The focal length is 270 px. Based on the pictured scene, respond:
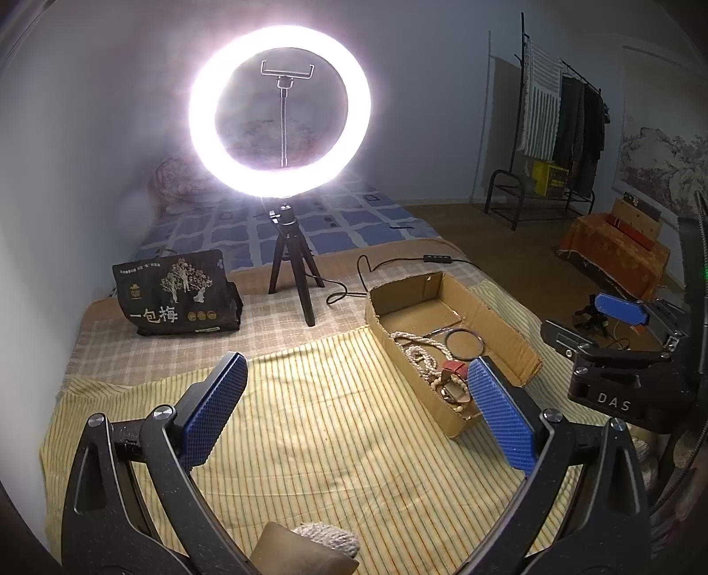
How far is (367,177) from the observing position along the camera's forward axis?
5.672 ft

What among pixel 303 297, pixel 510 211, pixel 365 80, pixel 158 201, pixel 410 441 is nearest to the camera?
pixel 410 441

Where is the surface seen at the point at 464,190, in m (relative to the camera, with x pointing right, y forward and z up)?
(0.899, 2.035, 0.730)

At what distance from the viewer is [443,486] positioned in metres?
0.233

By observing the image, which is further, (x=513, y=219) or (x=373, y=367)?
(x=513, y=219)

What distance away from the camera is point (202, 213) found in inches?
36.95

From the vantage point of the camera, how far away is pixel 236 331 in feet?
1.432

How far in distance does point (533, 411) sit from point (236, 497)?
0.316 metres

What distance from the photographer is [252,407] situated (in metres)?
0.319

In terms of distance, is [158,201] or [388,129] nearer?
[158,201]

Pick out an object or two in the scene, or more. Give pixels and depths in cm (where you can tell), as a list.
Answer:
- black printed bag [177,292]: 38.2 cm
- small black tripod [298,262]: 44.3 cm
- box [500,327]: 38.1 cm
- small cushion [305,553]

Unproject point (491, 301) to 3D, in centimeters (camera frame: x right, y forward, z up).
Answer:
(27.7, 50.4, -4.5)

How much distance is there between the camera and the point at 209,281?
0.391 meters

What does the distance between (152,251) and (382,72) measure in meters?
1.584

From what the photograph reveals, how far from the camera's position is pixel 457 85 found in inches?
58.88

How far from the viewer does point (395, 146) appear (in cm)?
166.7

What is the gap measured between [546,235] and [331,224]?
1.717 m

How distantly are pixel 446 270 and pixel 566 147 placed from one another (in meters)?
2.108
